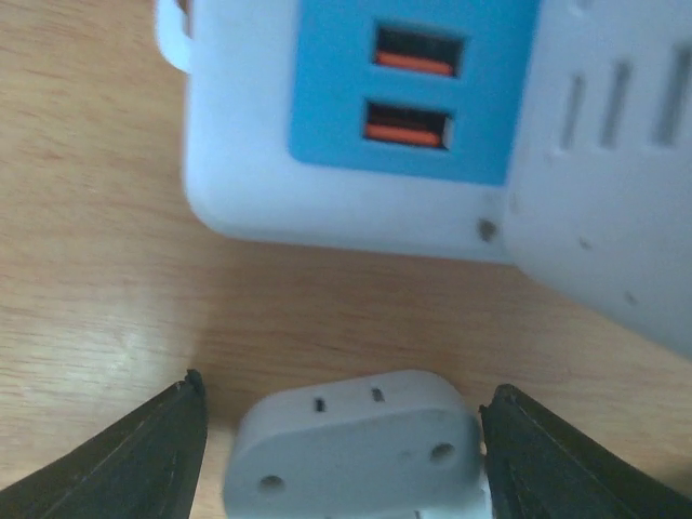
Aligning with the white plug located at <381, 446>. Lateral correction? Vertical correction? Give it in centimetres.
Right 0.7 cm / down 0.1 cm.
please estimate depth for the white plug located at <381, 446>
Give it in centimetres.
Roughly 8.8 cm.
